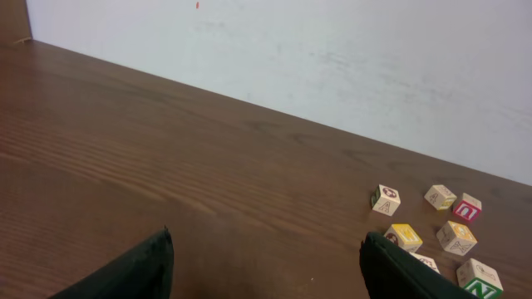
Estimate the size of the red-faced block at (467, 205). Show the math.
Actual span ≈ 3.7 cm
Opposite edges: (462, 217), (472, 197)
Span in the image = √((472 − 462)² + (217 − 197)²) = 22 px
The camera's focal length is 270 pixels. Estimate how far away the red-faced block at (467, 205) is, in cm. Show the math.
Distance from the camera = focal length × actual span ÷ span in the image = 270 × 3.7 ÷ 22 = 45.4 cm
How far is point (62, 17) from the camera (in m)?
0.550
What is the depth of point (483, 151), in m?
0.599
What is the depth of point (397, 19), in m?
0.492
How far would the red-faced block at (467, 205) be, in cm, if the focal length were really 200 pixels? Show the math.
Distance from the camera = focal length × actual span ÷ span in the image = 200 × 3.7 ÷ 22 = 33.6 cm
